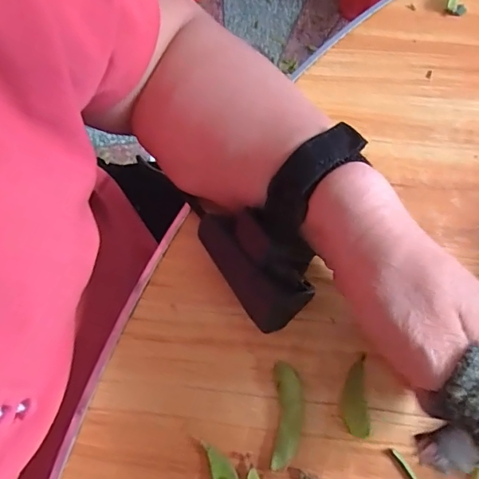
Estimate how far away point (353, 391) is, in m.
0.249
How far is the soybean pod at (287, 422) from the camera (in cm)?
24.5
